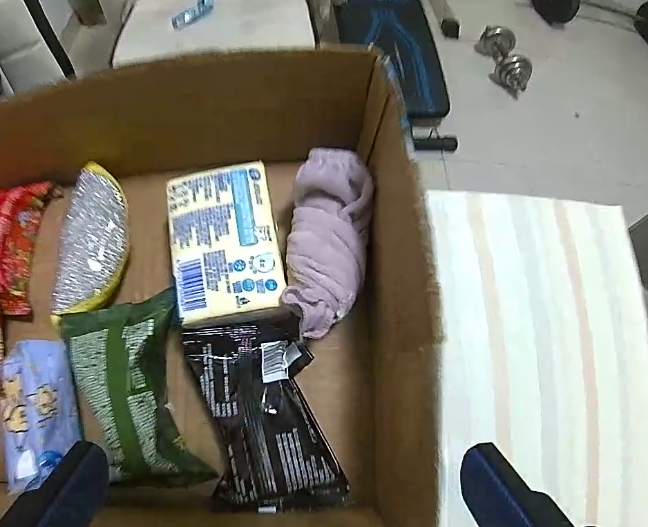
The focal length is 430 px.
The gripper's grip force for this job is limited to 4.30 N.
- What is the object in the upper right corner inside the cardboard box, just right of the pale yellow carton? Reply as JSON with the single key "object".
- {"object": "rolled lilac cloth"}
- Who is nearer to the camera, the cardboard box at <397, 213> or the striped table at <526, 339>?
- the cardboard box
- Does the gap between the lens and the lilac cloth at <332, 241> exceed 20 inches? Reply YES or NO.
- NO
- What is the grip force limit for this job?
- The grip force limit is 4.30 N.
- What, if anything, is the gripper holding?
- The gripper is not holding anything.
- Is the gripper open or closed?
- The gripper is open.
